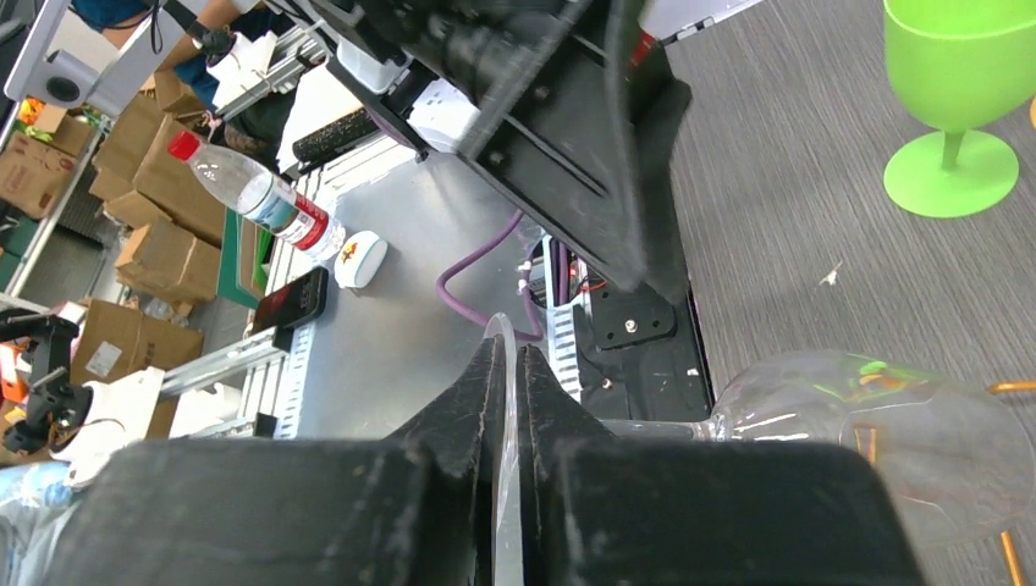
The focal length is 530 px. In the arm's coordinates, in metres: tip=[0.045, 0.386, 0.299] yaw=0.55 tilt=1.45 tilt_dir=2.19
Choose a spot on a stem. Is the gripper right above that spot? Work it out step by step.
Stem: pixel (954, 145)
Going straight down, the gripper lands at: (723, 509)
Offset right in the picture ≈ 0.200 m
Offset up in the picture ≈ 0.205 m
Picture right, in the arm's axes = (cos(yaw), sin(yaw)) = (cos(0.55), sin(0.55)) = (0.853, 0.523)
Picture up, in the arm's axes = (-sin(yaw), cos(yaw)) = (-0.523, 0.853)
Move = offset right * picture right + offset up * picture up = 0.200 * (0.853, 0.523) + 0.205 * (-0.523, 0.853) = (0.063, 0.279) m
New position = tip + move = (0.045, 0.386) + (0.063, 0.279) = (0.108, 0.665) m
Length of the move = sqrt(0.063^2 + 0.279^2) = 0.286 m
Lined up (within 0.02 m)? 0.286 >= 0.02, so no
